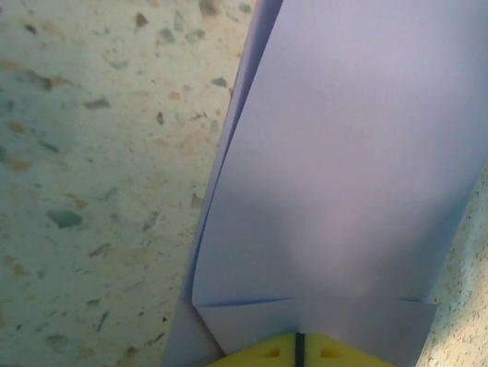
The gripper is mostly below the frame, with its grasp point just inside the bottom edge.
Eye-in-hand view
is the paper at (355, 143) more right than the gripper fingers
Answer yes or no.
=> yes
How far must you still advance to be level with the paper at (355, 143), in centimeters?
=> 1.8
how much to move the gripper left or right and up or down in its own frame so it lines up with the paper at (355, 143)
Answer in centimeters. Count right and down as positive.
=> 1.3, -5.0
